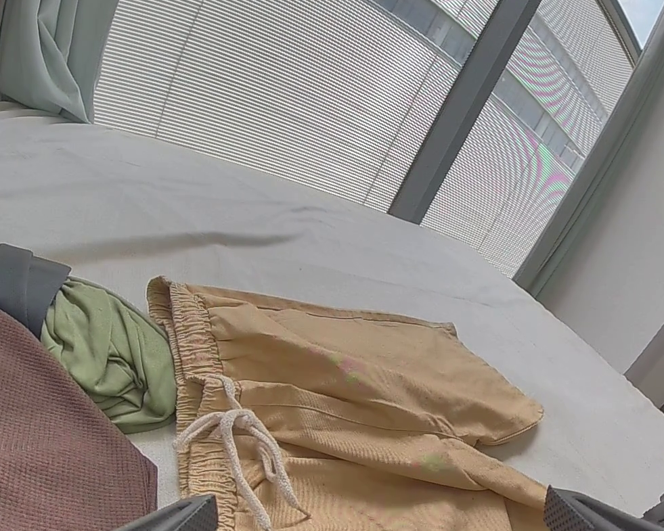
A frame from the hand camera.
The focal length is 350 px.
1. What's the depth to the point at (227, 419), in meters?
0.206 meters
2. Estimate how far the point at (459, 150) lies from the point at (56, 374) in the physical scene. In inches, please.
62.5 inches
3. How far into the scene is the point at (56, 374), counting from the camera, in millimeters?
189 millimeters
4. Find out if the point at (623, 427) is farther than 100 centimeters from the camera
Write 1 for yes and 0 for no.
0
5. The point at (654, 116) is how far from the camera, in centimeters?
151.5 centimeters
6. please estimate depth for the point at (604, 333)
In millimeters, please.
1610 millimeters
